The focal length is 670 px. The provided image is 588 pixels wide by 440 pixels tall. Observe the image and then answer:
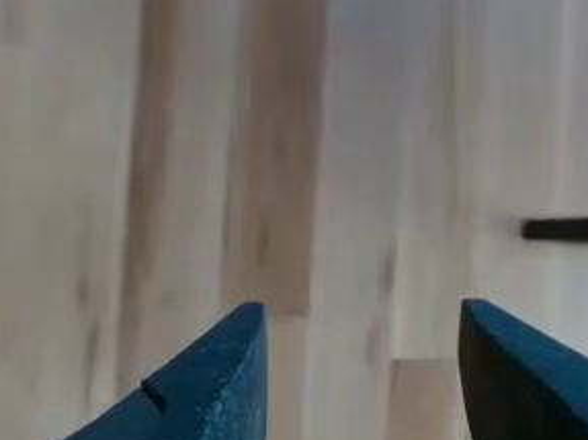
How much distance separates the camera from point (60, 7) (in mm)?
290

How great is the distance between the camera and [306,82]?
32.0cm

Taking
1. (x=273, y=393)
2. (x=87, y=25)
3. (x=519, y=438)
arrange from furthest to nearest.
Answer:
(x=273, y=393), (x=87, y=25), (x=519, y=438)

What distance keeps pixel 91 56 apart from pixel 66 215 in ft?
0.233

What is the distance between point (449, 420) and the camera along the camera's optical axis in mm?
340

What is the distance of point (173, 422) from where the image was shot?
66mm

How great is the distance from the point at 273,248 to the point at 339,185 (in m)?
0.045

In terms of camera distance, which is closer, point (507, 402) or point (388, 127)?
point (507, 402)

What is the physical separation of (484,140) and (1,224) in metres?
0.237

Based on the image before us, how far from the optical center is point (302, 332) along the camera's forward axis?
12.53 inches

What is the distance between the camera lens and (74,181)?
0.291m

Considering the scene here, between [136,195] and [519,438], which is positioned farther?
[136,195]

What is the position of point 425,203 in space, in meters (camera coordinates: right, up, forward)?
(0.067, 0.008, 0.337)

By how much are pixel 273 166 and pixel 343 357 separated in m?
0.098

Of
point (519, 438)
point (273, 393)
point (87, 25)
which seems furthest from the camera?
point (273, 393)

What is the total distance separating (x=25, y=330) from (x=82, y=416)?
1.77 inches

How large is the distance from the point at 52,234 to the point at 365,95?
16.1cm

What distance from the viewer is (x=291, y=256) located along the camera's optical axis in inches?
12.50

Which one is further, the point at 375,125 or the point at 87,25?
the point at 375,125

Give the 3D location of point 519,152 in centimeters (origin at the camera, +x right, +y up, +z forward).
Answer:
(12.0, 3.6, 35.2)

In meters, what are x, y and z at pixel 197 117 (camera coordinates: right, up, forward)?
(-0.044, 0.047, 0.306)

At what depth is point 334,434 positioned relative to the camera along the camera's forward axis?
32.3 centimetres

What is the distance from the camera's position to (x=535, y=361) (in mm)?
82
